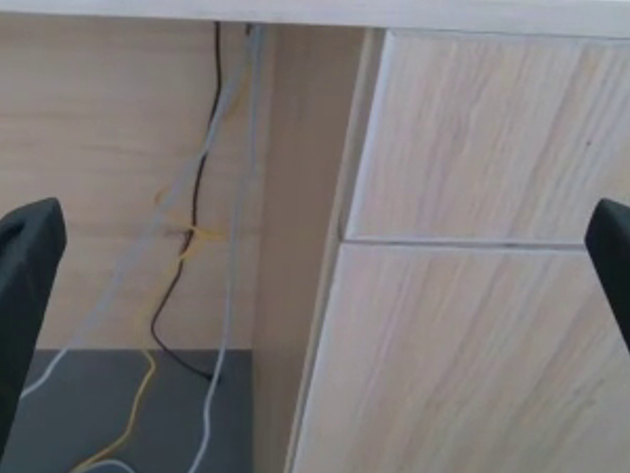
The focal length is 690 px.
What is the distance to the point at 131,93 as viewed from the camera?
84.9 cm

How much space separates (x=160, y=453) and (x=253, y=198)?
448 millimetres

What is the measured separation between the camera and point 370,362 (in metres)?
0.479

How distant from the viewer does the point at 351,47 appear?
1.125 feet

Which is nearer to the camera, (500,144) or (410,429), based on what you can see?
(500,144)

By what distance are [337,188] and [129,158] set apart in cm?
59.9

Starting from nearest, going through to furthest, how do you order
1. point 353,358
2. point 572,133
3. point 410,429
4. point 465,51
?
point 465,51 → point 572,133 → point 353,358 → point 410,429

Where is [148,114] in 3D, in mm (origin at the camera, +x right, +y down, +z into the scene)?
(-215, -153, 871)

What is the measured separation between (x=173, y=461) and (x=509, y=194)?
34.06 inches

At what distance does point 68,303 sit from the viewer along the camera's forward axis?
1123 millimetres

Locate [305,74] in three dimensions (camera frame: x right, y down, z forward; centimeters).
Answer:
(-0.9, -11.9, 51.6)

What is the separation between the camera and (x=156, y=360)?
1194 millimetres

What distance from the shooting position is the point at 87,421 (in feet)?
3.657

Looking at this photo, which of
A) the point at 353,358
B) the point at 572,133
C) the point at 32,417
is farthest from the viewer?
the point at 32,417

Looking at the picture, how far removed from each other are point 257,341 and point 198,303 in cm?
17.0

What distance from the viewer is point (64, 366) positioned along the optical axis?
116.6 centimetres

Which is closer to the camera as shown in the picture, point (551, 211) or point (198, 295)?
point (551, 211)

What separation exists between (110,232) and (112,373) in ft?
0.955

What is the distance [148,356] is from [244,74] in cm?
58.1

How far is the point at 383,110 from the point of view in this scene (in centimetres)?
33.9

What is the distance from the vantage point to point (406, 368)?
489 millimetres

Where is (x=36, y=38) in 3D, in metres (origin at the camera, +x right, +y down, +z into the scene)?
(-0.325, -0.228, 0.789)

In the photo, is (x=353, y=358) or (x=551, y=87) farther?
(x=353, y=358)
